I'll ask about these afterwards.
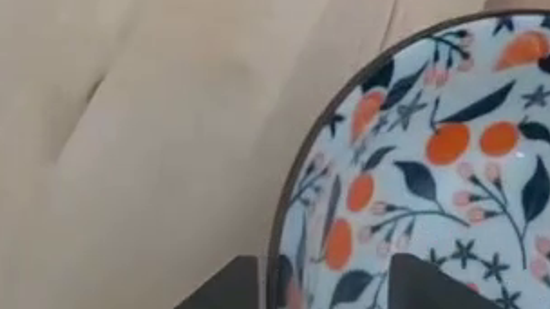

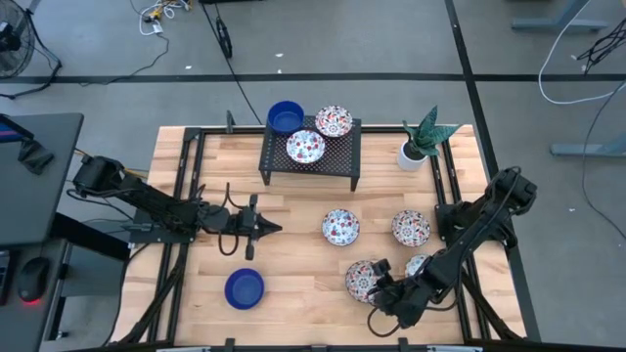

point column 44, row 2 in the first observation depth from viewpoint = 16.7 cm
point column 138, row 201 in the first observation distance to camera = 15.6 cm
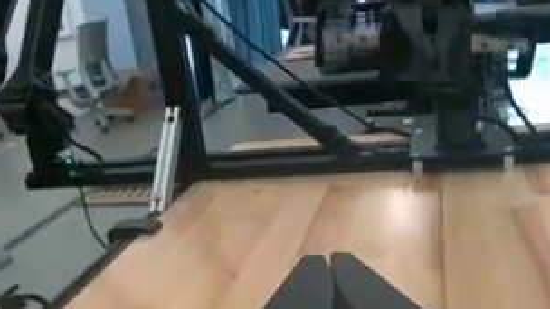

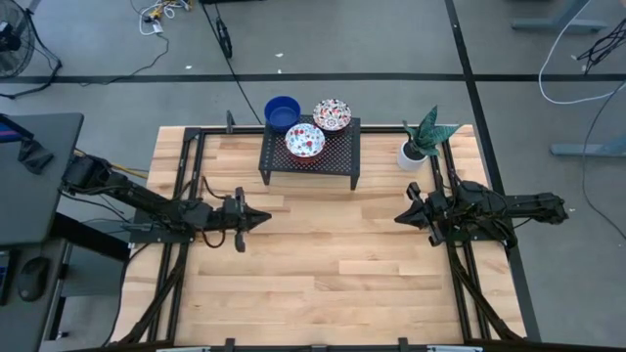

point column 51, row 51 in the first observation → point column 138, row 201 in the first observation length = 4.9 cm
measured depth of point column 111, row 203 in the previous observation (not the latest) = 81.0 cm
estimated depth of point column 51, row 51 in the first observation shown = 16.3 cm
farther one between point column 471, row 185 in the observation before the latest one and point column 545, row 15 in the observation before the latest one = Point column 545, row 15 in the observation before the latest one
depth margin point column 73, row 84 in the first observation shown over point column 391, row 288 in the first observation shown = 5.8 cm
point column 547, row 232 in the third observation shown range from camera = 53.7 cm
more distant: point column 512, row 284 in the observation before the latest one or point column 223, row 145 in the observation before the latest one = Point column 223, row 145 in the observation before the latest one
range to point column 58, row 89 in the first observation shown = 16.1 cm
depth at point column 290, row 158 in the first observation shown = 16.6 cm
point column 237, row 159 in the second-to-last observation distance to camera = 84.5 cm
